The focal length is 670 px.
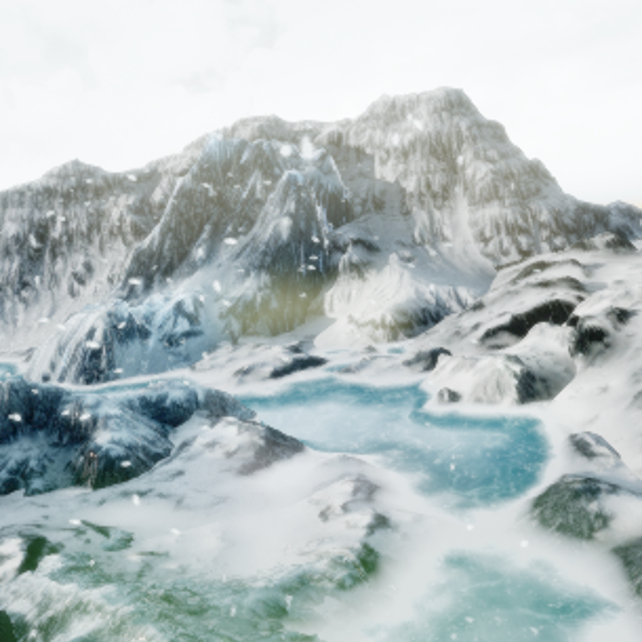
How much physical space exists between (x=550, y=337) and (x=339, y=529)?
5.31 m

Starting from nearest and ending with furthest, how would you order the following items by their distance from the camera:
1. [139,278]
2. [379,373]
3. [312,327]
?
[379,373] < [312,327] < [139,278]

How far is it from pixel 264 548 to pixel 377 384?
5.31 meters

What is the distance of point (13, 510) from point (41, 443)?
1337mm

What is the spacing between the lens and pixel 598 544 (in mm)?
5266

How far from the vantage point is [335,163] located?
21.6 meters

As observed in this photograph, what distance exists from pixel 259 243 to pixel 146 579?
12.8 m

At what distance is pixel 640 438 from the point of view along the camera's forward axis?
690cm

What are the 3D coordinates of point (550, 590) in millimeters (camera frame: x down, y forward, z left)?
(2119, 5125, -1795)

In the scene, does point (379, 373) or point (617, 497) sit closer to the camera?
point (617, 497)

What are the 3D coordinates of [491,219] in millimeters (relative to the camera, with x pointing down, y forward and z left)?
(-2546, 17782, -4398)

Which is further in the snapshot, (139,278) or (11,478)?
(139,278)

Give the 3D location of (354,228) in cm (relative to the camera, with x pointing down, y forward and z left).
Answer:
(-243, 1845, -89)

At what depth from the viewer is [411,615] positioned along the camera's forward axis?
4.95 meters

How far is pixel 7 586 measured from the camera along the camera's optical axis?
5.25 m

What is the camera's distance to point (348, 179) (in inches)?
818

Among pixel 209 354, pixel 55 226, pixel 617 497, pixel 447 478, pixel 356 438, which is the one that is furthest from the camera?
pixel 55 226

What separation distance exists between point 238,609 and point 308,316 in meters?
11.6

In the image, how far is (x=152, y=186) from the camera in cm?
2337

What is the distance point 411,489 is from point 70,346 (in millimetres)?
9655

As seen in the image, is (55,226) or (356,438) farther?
(55,226)

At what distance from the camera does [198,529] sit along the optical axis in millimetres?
6431

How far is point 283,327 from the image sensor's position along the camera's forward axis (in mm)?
15672
